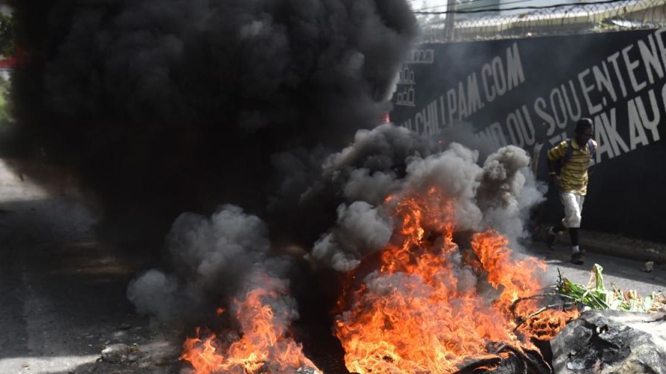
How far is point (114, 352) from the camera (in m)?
6.434
